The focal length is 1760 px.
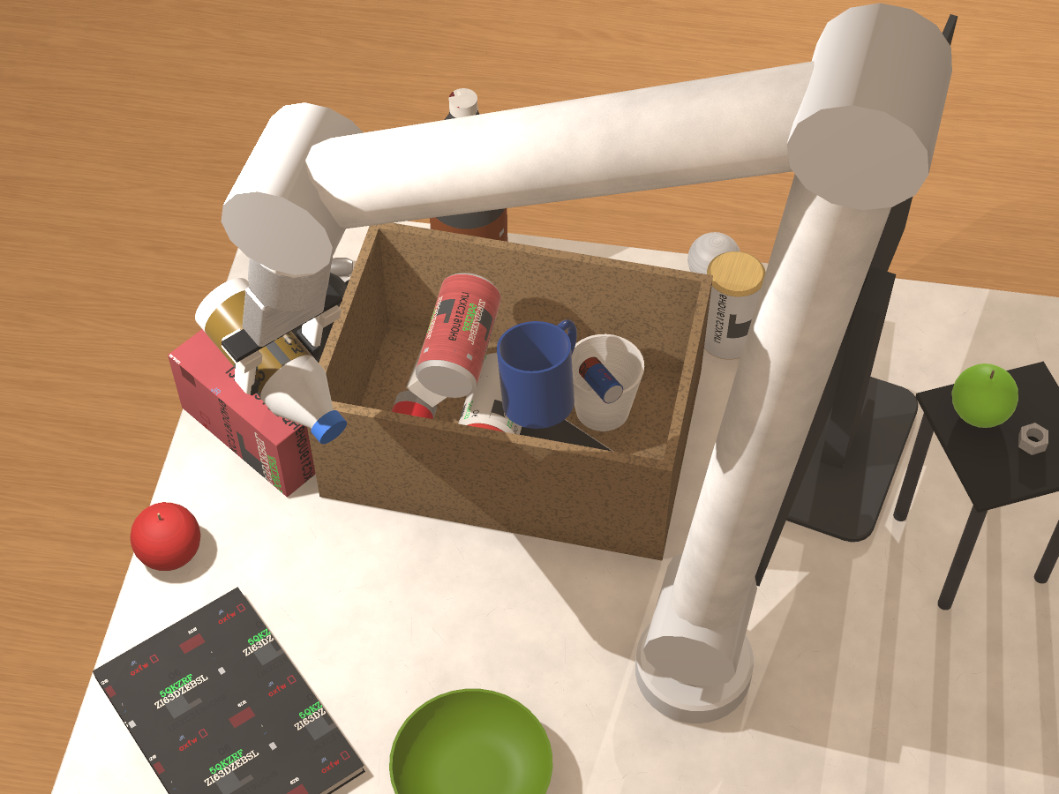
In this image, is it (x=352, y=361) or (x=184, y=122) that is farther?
(x=184, y=122)

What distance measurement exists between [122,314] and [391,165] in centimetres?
185.7

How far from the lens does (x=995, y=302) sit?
2091mm

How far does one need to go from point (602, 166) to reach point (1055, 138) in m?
2.301

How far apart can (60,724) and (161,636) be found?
2.815 ft

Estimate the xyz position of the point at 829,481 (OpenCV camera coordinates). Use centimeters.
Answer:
(32.9, 9.2, 192.8)

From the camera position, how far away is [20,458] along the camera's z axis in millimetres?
2858

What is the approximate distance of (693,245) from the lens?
2.081 meters

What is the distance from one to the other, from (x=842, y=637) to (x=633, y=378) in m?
0.367

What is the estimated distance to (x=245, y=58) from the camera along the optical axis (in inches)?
134.56

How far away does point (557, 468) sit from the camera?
5.838ft

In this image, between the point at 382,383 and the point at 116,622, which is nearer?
the point at 116,622

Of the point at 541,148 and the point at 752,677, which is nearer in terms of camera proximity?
the point at 541,148

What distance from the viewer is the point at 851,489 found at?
1921 mm

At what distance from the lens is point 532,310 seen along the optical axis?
1.989m

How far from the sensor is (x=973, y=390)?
1.685m

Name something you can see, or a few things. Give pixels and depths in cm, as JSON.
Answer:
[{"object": "battery", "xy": [601, 380], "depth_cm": 188.2}]

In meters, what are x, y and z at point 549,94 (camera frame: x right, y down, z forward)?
(0.038, -0.576, 3.356)
